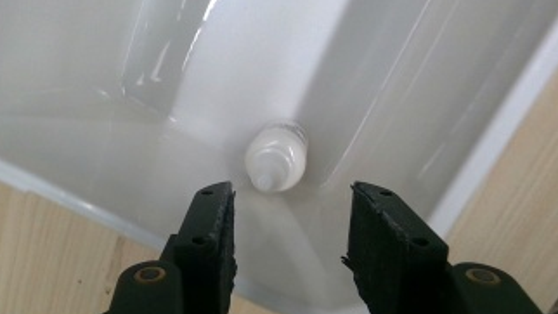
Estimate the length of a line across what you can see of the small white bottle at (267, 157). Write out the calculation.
True span: about 3.0 cm
Endpoints: (245, 157), (305, 157)
Span in the image = 305 - 245 = 60 px
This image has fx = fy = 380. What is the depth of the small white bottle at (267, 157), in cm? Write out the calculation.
Distance = focal length * true span / span in the image = 380 * 3.0 / 60 = 19.0 cm
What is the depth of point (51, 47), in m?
0.19
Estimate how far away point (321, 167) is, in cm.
24.1
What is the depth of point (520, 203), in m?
0.23
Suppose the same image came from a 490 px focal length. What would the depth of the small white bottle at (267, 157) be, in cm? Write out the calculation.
Distance = focal length * true span / span in the image = 490 * 3.0 / 60 = 24.5 cm
